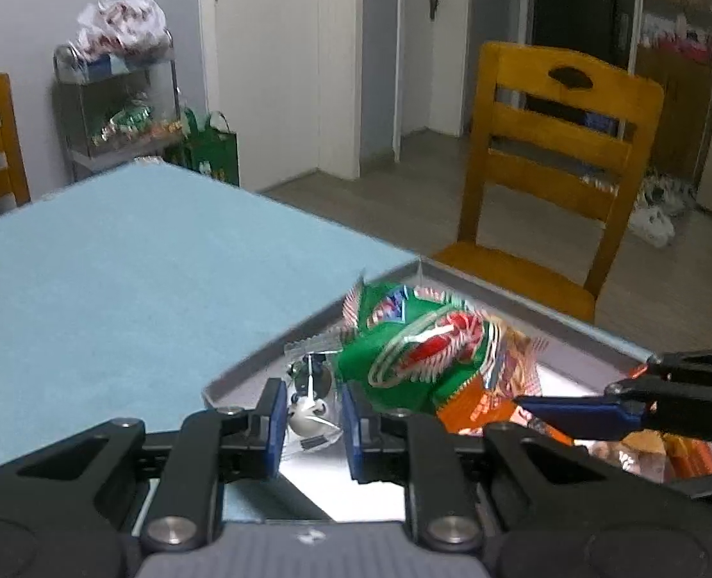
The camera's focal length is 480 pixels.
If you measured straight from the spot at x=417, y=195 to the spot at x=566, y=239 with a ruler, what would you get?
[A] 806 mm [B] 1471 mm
[A]

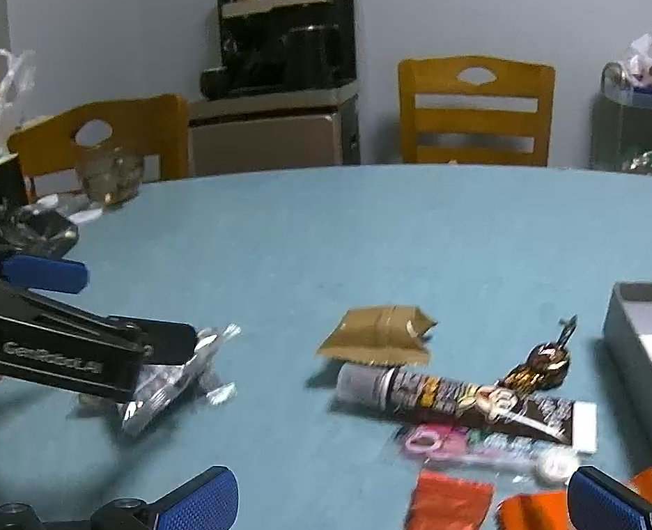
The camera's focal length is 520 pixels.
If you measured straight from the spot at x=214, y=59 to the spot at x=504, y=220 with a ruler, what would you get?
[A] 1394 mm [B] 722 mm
[A]

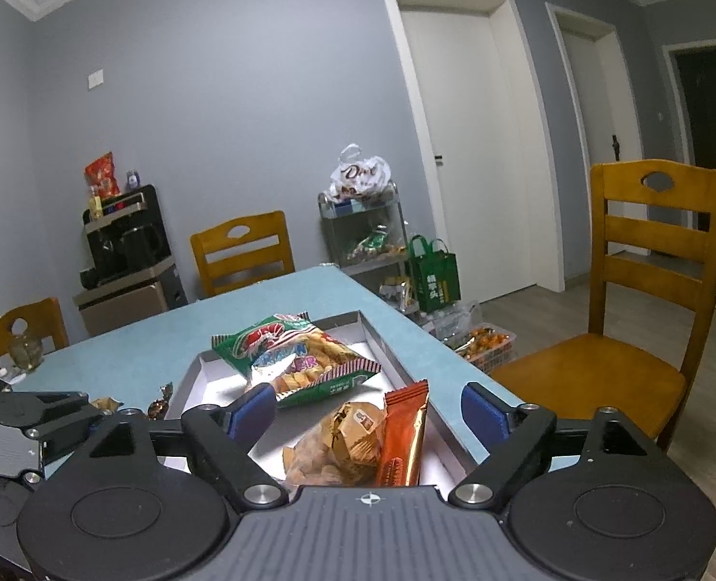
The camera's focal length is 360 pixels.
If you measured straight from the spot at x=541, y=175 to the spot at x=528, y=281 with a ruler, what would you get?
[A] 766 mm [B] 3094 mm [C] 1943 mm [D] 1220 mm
[A]

